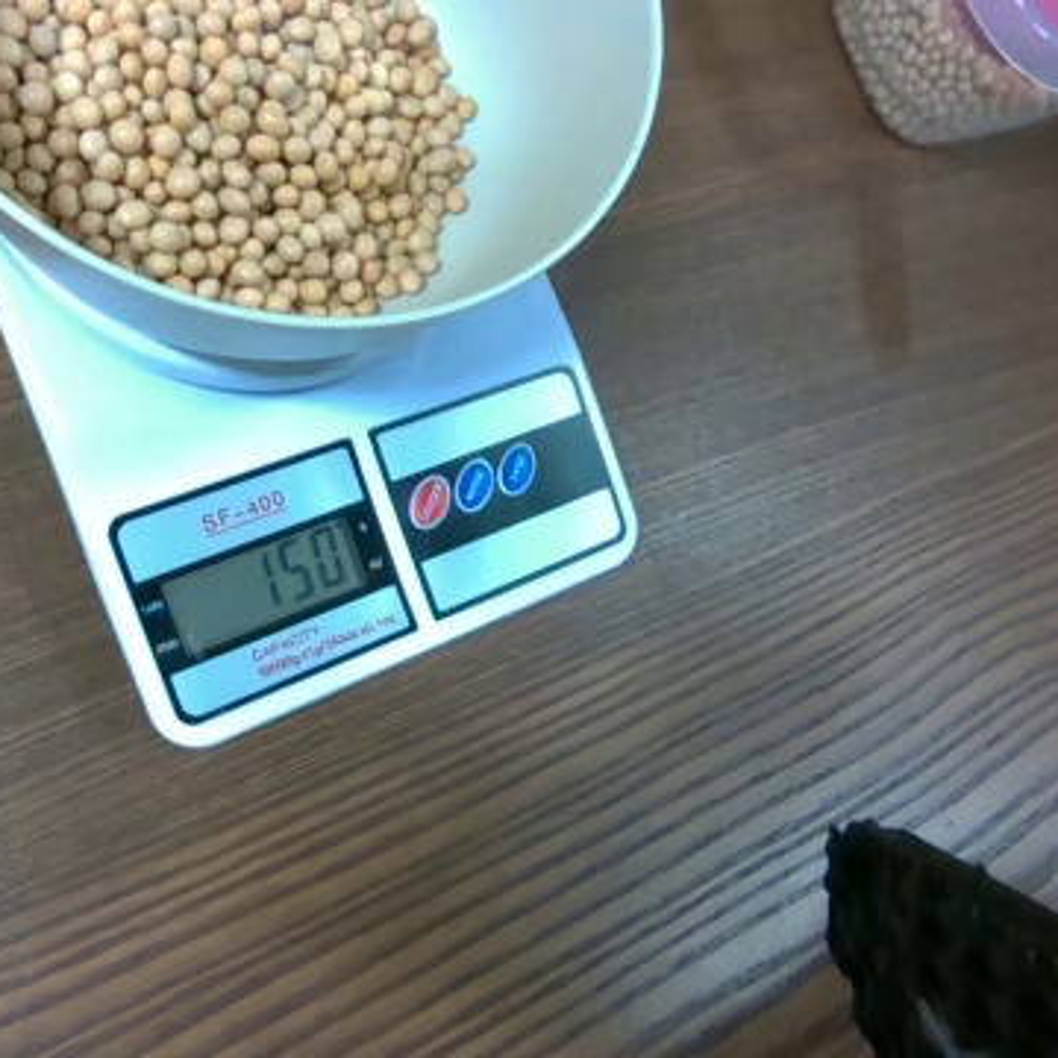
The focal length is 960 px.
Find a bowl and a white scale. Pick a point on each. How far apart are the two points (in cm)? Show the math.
Bowl: at (556, 60), depth ≈ 23.9 cm
White scale: at (327, 524), depth ≈ 25.6 cm
Difference across the image ≈ 13.1 cm
Depth difference = 25.6 − 23.9 = 1.7 cm
Straight-line distance = √(difference across the image² + depth difference²) = √(13.1² + 1.7²) = 13.2 cm
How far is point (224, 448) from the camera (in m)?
0.247
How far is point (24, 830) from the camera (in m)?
0.237
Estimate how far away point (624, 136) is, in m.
0.208
